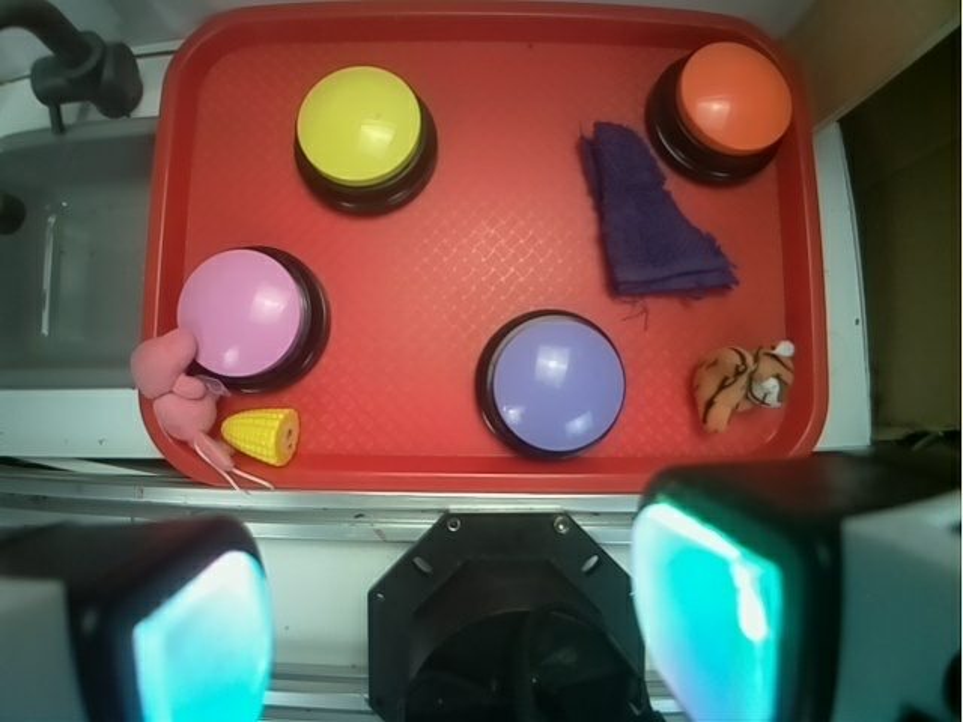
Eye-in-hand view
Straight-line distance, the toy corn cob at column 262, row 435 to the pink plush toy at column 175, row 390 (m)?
Roughly 0.052 m in a straight line.

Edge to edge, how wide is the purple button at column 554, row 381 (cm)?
My estimate is 7.9 cm.

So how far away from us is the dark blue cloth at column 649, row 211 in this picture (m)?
I'd say 0.283 m.

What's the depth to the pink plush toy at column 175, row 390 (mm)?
Looks like 261 mm.

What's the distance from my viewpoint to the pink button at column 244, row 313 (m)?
Close to 0.263 m.

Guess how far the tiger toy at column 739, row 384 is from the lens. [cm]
Around 26.3 cm.

